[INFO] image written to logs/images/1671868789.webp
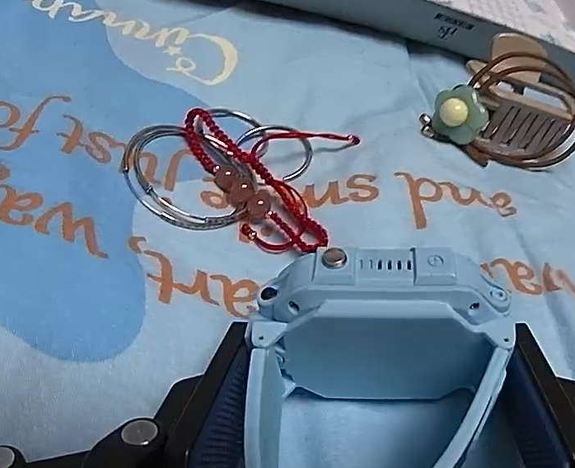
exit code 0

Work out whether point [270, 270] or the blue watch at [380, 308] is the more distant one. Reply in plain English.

When point [270, 270] and the blue watch at [380, 308] are compared by camera distance, the farther is point [270, 270].

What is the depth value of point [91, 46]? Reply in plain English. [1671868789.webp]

The depth of point [91, 46] is 195 millimetres.

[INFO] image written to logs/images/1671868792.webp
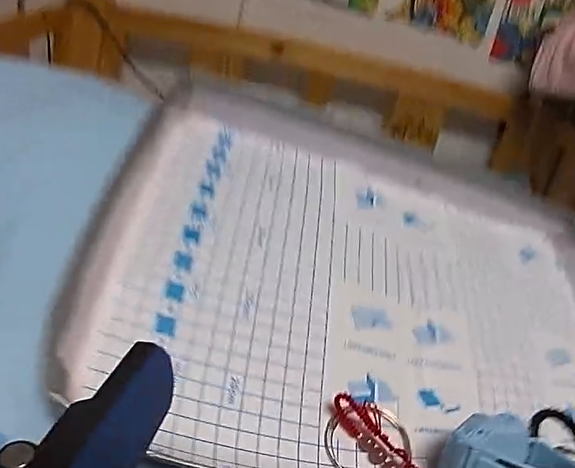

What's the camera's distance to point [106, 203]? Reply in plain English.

The estimated depth of point [106, 203] from the camera is 253 millimetres.

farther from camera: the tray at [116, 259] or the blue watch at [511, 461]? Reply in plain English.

Between the tray at [116, 259] and the blue watch at [511, 461], the one lying at greater depth is the tray.

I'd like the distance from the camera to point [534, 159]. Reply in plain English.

In this image, the depth of point [534, 159] is roughly 1070 millimetres.

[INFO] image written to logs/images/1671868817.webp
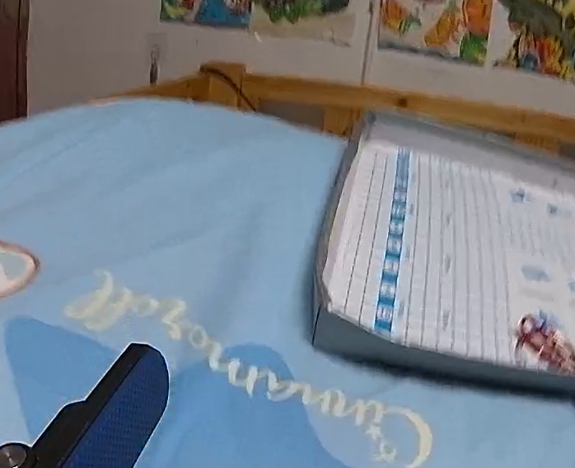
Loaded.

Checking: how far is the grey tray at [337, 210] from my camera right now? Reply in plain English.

From the viewpoint of this photo, the grey tray at [337, 210] is 345 millimetres away.

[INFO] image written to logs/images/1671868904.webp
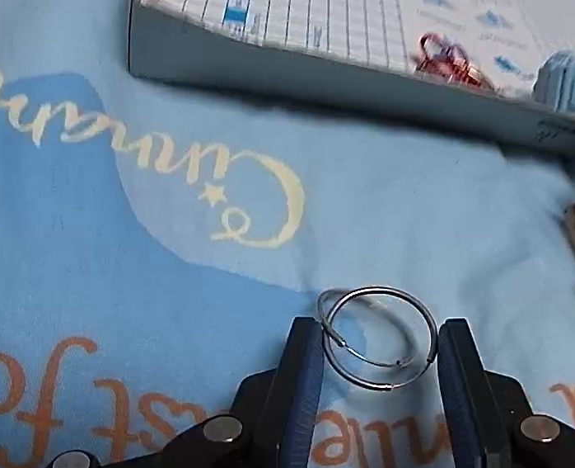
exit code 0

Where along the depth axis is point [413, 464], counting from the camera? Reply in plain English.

The camera sees point [413, 464] at a depth of 109 millimetres.

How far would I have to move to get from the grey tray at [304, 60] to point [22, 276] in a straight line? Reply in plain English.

The Euclidean distance from the grey tray at [304, 60] to point [22, 276] measures 119 millimetres.

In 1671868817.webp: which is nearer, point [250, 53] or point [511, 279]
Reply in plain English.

For point [250, 53] versus point [511, 279], closer to the camera is point [511, 279].

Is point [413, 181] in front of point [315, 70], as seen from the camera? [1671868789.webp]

Yes.

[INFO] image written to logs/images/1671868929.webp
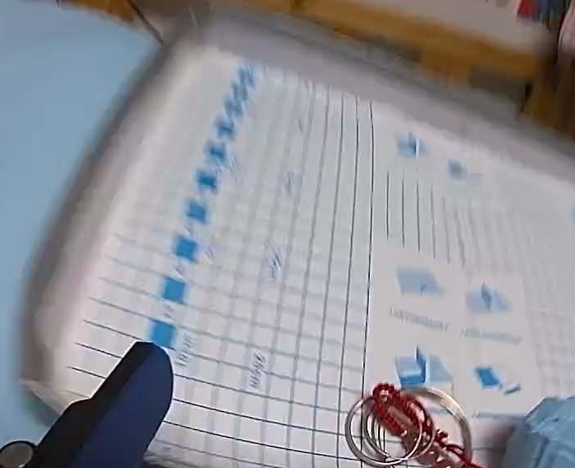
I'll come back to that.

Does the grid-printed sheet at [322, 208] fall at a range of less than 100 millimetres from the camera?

No.

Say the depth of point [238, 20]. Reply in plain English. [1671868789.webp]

The estimated depth of point [238, 20] from the camera is 244 millimetres.

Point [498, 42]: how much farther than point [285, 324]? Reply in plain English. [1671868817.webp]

Subtracting the depth of point [285, 324] from that of point [498, 42] gives 779 millimetres.

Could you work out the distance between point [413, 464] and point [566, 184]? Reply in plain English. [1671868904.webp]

Straight-line distance, point [413, 464] to point [566, 184]: 159 millimetres.

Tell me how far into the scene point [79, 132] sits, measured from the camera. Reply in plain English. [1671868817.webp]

Point [79, 132] appears at a camera distance of 411 millimetres.

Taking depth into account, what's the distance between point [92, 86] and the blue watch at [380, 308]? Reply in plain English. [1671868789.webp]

The actual distance between point [92, 86] and the blue watch at [380, 308] is close to 140 millimetres.

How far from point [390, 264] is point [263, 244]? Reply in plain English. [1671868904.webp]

The direct distance between point [263, 244] and point [390, 264] works out to 39 millimetres.

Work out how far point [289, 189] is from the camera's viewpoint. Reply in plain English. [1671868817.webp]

Point [289, 189] appears at a camera distance of 369 millimetres.

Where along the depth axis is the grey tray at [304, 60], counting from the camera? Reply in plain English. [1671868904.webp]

The range from the camera to the grey tray at [304, 60] is 176 millimetres.

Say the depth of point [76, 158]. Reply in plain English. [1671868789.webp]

The scene depth at point [76, 158] is 145 millimetres.

